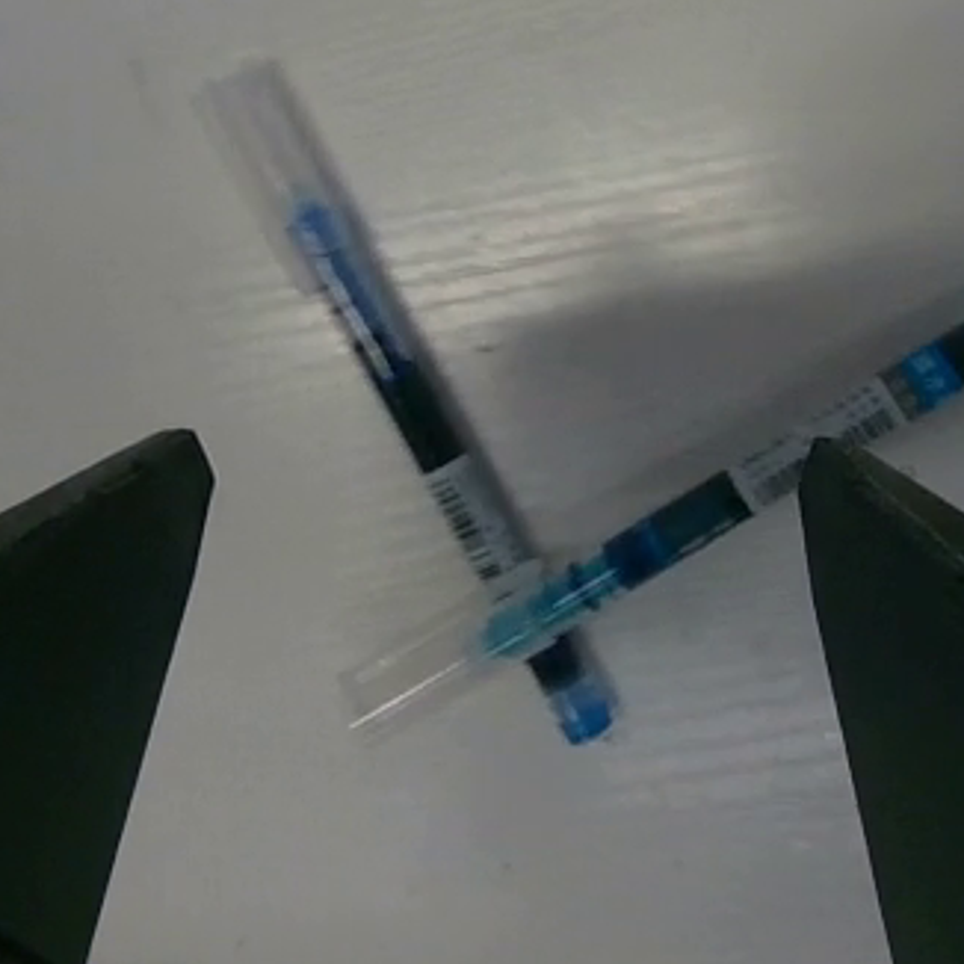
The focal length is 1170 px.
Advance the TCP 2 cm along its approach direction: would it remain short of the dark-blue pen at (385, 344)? Yes
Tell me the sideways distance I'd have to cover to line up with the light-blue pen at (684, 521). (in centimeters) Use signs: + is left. -2.9
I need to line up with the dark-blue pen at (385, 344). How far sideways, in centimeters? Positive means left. +2.4
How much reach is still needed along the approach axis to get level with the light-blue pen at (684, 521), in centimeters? 1.9
